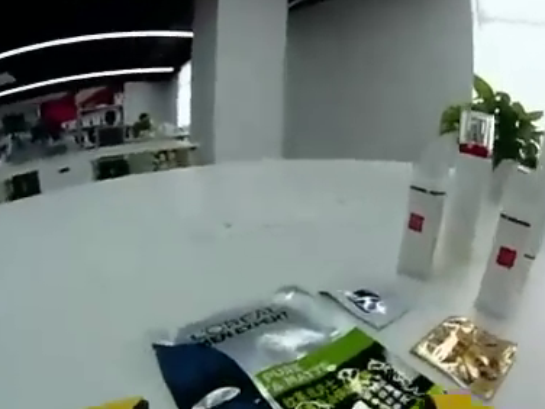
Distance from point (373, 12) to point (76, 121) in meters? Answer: 3.95 m
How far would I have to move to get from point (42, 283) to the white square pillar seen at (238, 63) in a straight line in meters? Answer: 2.65 m
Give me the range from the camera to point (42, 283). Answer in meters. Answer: 0.23 m
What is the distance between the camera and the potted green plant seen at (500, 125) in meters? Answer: 0.70 m
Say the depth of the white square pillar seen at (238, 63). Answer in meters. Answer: 2.52 m
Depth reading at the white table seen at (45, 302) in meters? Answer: 0.20 m
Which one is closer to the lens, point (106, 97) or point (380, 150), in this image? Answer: point (380, 150)
